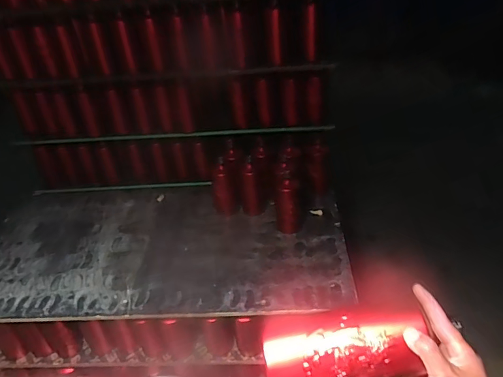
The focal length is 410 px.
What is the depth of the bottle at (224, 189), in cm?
142.4
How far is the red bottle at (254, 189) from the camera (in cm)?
141.8
